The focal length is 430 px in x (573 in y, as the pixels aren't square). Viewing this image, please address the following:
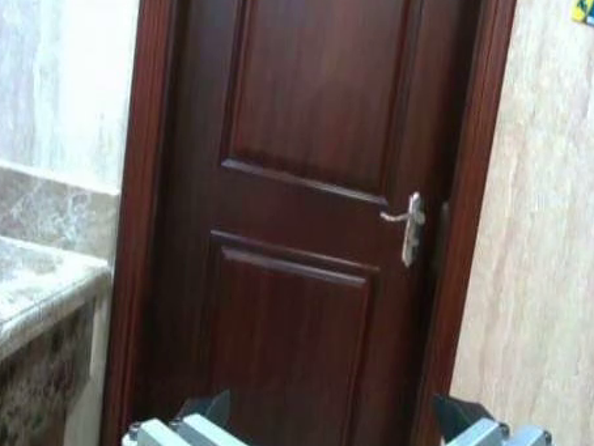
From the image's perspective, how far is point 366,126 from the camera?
106.9 cm

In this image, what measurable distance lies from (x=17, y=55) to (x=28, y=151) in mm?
145

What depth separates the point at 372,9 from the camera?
1.058 metres

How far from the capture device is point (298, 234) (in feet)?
3.486

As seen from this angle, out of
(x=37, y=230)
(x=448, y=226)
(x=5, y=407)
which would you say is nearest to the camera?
(x=5, y=407)

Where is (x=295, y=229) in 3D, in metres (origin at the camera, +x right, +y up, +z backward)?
(-0.003, -0.013, -1.061)

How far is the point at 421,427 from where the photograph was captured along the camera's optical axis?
0.992m

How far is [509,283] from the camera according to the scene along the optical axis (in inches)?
39.89

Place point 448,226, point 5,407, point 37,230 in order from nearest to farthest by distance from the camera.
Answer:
1. point 5,407
2. point 37,230
3. point 448,226

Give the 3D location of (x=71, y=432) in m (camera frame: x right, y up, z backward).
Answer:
(-0.505, -0.353, -0.944)

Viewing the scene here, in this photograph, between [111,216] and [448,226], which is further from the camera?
[448,226]

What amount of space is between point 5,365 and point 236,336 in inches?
21.18

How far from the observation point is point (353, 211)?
3.518ft

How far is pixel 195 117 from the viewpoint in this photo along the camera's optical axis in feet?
3.372

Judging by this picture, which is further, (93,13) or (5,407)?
(93,13)

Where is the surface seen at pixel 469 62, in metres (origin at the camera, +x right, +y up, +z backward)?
(0.413, 0.287, -1.021)

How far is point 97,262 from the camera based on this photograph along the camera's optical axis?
91.4 cm

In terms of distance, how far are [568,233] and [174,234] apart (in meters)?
0.965

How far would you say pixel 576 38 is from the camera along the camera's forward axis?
1009 millimetres

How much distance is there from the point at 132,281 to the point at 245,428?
40.3 centimetres

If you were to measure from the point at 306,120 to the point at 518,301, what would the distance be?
0.618 meters

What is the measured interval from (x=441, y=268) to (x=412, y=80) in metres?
0.361

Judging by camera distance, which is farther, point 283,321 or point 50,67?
point 283,321
